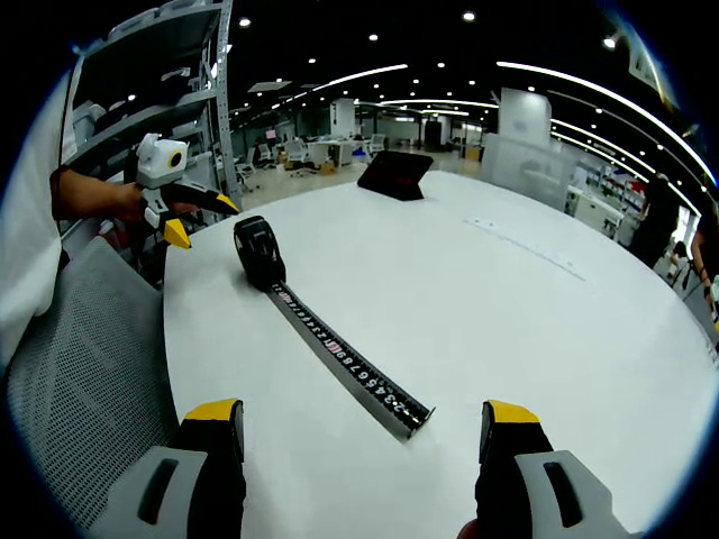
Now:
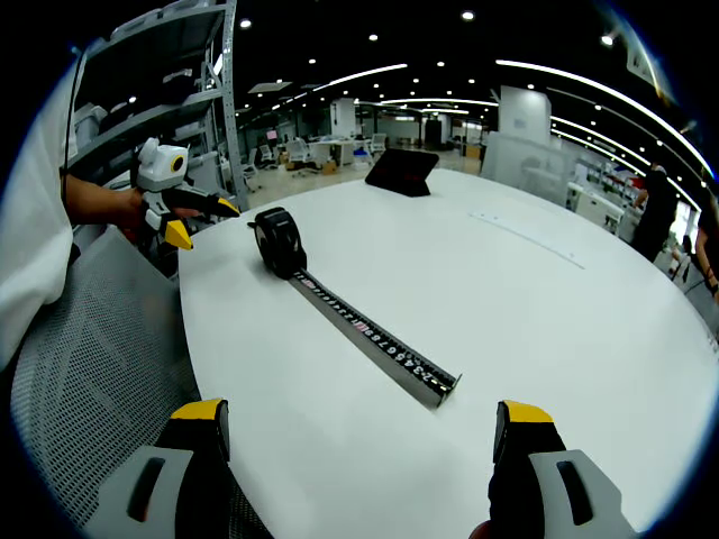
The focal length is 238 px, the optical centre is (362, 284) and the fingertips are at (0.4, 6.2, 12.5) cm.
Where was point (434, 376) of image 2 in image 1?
[406, 406]
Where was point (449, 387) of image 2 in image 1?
[422, 420]
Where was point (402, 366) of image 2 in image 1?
[373, 394]
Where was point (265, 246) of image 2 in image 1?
[243, 256]
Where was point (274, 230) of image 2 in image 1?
[251, 241]
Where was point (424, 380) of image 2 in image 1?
[395, 410]
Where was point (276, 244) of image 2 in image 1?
[253, 255]
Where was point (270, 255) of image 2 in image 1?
[248, 266]
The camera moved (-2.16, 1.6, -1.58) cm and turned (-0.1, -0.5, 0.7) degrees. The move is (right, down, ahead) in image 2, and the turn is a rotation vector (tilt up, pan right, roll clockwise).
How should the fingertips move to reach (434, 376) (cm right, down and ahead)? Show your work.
Match in image 1: (406, 406)
Lens distortion: too large to triangulate
Depth by eye: about 17.3 cm
Right of the camera: about 5.7 cm
Down from the camera: about 7.3 cm
From the fingertips = (right, down, depth) - fingertips = (5.7, 7.3, 17.3) - (0.4, 6.2, 12.5) = (5.3, 1.1, 4.8) cm
Between the fingers? no
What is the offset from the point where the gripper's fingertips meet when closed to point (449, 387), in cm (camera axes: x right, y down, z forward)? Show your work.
Match in image 1: (422, 420)
Lens distortion: too large to triangulate
Depth by eye: about 16.1 cm
Right of the camera: about 6.6 cm
Down from the camera: about 7.9 cm
From the fingertips = (right, down, depth) - fingertips = (6.6, 7.9, 16.1) - (0.4, 6.2, 12.5) = (6.2, 1.7, 3.6) cm
Between the fingers? no
